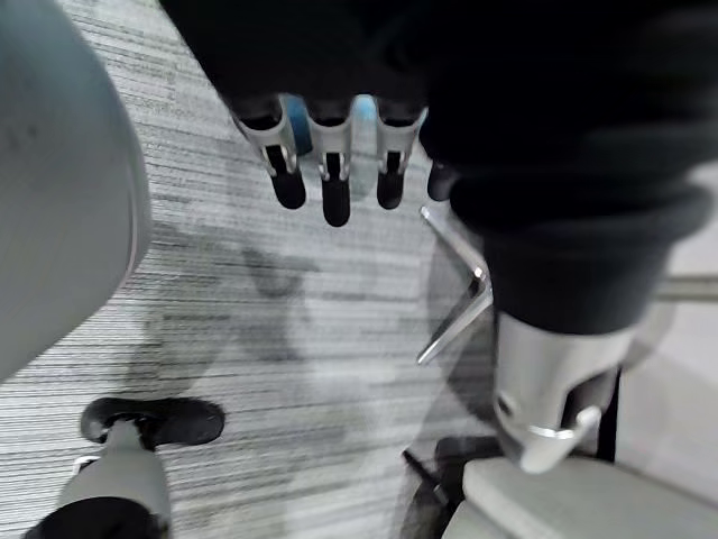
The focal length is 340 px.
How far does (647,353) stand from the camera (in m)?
0.798

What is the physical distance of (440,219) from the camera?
70.3 cm

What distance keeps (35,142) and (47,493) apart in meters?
0.596

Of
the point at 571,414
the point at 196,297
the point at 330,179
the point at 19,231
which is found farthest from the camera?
the point at 196,297

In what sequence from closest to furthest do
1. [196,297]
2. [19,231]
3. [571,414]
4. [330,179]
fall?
[571,414], [19,231], [330,179], [196,297]

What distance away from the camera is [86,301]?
15.3 centimetres

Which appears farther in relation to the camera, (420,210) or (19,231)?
(420,210)

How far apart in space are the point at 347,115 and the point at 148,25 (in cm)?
59.4

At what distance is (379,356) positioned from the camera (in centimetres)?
66.7

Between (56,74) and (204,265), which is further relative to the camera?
(204,265)

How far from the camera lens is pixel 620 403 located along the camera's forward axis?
0.837 m

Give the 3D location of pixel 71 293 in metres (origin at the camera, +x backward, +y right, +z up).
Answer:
(-0.138, -0.122, -0.006)

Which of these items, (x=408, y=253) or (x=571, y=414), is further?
(x=408, y=253)

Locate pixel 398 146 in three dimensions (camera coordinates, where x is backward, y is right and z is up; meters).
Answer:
(-0.146, 0.013, 0.057)

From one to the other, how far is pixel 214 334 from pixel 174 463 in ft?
0.663

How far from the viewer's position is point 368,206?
0.656m

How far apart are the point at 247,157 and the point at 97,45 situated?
0.795ft

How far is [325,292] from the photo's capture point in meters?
0.620

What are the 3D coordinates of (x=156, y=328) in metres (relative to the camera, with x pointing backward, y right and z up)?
(-0.509, -0.319, -0.075)

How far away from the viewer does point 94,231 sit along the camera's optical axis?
0.137 m

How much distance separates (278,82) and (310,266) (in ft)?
1.790

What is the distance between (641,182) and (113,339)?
0.609 metres

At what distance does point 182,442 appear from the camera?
513mm
